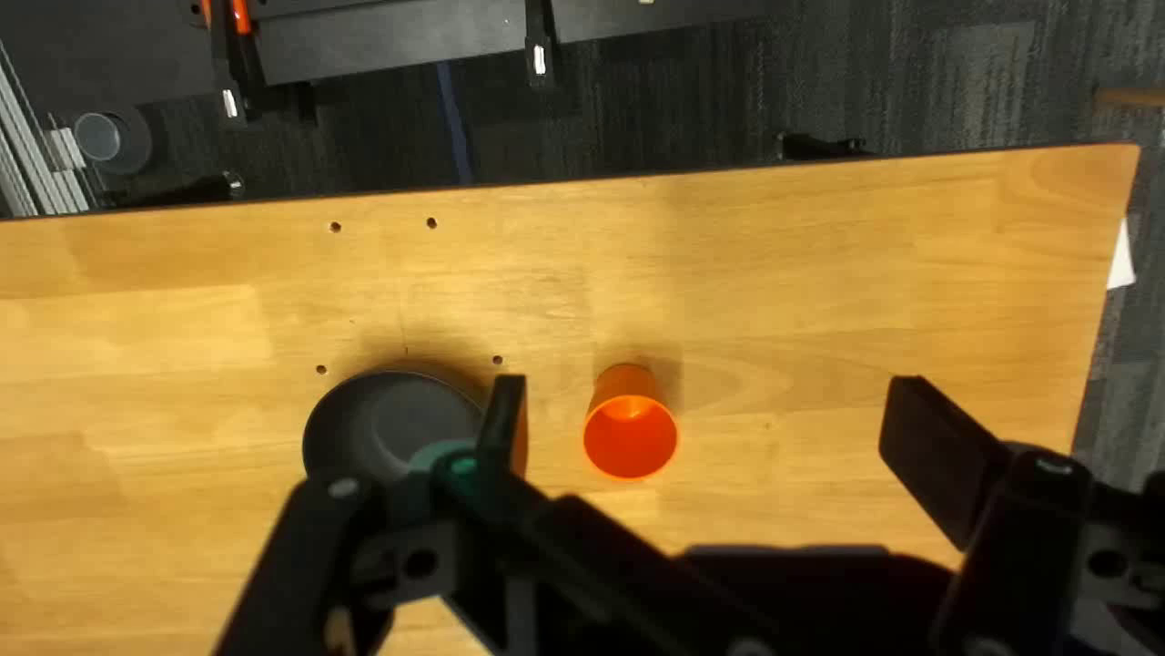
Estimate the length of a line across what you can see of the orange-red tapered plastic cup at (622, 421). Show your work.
True size: about 9.7 cm
Endpoints: (601, 373), (647, 476)
Size in the image = sqrt((647 - 601)^2 + (476 - 373)^2) = 113 px
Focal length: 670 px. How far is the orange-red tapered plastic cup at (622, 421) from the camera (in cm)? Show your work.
Depth = focal length * true size / size in the image = 670 * 9.7 / 113 = 57.5 cm
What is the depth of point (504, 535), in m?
0.093
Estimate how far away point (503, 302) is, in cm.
58.3
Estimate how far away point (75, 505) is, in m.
0.678
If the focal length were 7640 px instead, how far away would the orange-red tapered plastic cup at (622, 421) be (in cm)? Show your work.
Depth = focal length * true size / size in the image = 7640 * 9.7 / 113 = 655.8 cm
